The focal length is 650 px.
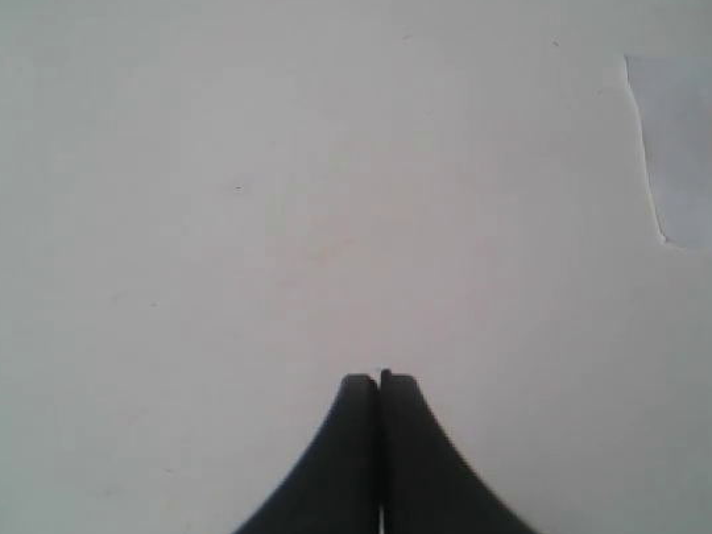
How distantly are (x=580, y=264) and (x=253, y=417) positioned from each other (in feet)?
0.538

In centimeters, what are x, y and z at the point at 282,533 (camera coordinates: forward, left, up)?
(7.1, 0.8, -2.8)

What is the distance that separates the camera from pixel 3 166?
0.371 meters

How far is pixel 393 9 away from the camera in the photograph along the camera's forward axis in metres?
0.469

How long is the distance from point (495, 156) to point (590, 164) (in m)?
0.051

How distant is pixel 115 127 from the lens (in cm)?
39.0

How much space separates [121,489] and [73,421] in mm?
38

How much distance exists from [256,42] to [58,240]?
7.78 inches

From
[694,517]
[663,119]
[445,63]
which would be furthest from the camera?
[445,63]

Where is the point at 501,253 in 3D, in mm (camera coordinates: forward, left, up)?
(312, -70, 6)

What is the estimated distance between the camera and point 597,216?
324 mm

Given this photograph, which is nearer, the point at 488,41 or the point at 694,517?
the point at 694,517

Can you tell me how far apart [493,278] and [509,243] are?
25 mm

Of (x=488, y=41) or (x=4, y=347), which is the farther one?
(x=488, y=41)

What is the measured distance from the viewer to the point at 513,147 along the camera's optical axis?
0.367 metres

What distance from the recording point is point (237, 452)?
253mm

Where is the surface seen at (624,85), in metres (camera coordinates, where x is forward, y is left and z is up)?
(0.400, -0.166, 0.113)

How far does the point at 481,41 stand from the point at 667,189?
17.2cm

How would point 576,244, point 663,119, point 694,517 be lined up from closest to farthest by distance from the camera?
1. point 694,517
2. point 576,244
3. point 663,119

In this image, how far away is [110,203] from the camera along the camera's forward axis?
34.8 centimetres

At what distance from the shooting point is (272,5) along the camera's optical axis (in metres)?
0.475

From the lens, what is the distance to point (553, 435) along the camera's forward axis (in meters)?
0.245

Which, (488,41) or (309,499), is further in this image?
(488,41)
